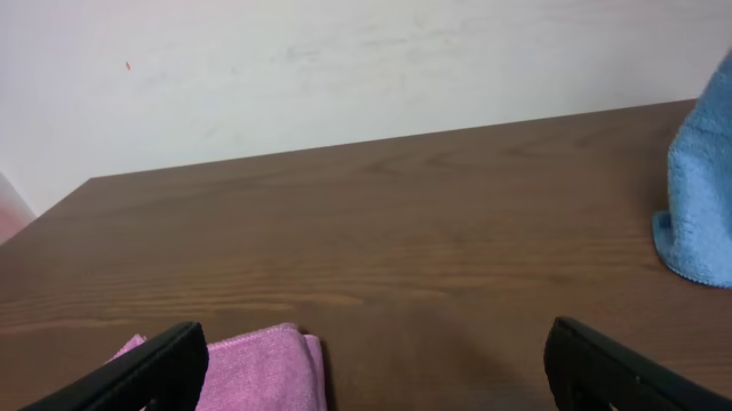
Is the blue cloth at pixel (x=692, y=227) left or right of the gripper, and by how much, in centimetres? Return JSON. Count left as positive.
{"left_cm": -25.8}
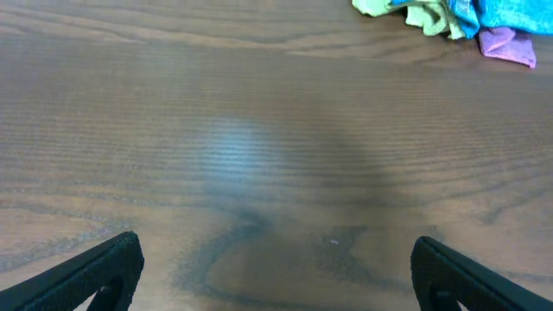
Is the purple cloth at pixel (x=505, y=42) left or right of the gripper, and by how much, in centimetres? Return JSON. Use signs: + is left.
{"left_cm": -26.4}
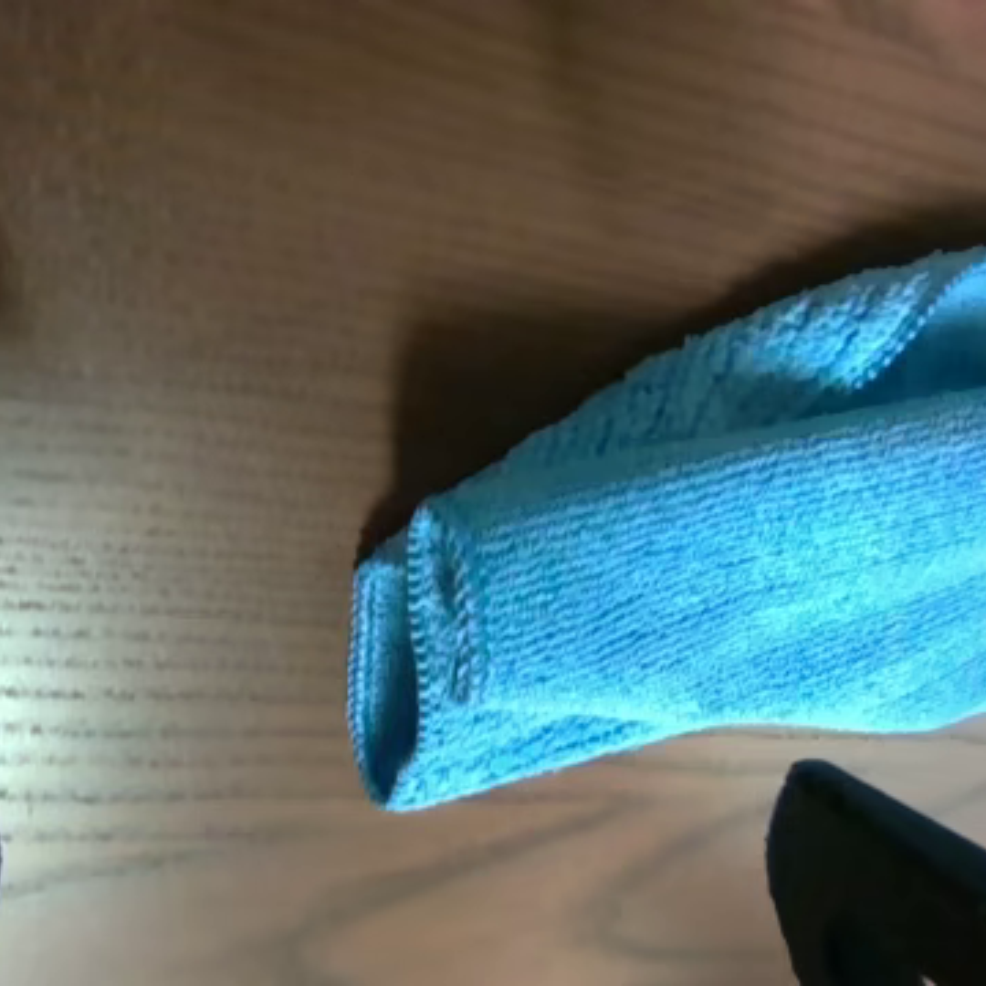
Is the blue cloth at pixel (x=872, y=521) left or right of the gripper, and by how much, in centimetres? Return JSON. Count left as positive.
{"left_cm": -9.0}
